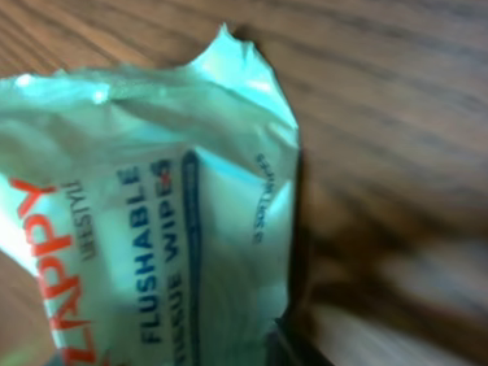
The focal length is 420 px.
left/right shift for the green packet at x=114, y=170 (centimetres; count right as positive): -1.1
